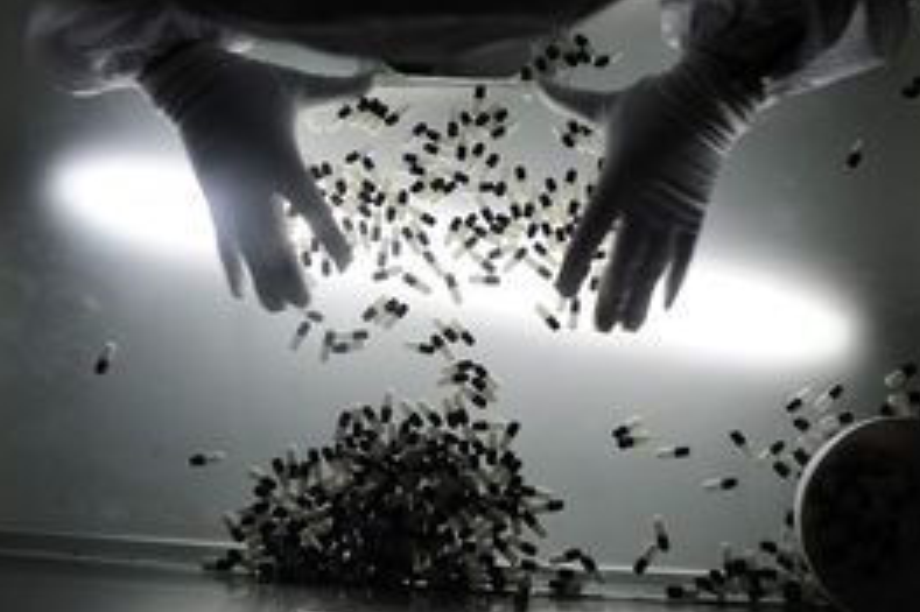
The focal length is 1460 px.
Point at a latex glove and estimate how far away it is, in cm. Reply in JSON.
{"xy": [652, 180], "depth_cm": 91.3}
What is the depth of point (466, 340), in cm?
123.7
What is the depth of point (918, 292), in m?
1.213
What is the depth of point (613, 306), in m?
0.937
